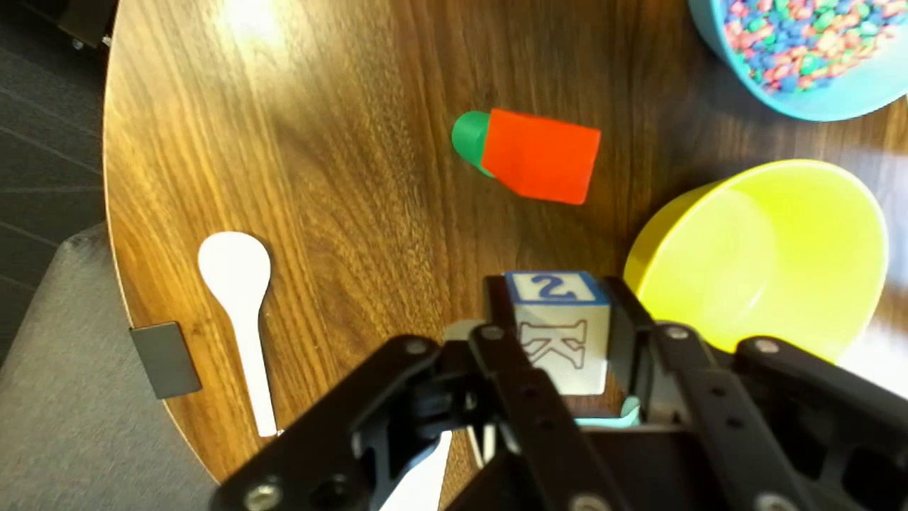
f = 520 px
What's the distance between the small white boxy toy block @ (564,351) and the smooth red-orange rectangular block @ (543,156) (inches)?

3.2

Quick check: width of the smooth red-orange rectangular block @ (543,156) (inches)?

1.2

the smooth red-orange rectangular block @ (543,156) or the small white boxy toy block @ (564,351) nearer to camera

small white boxy toy block

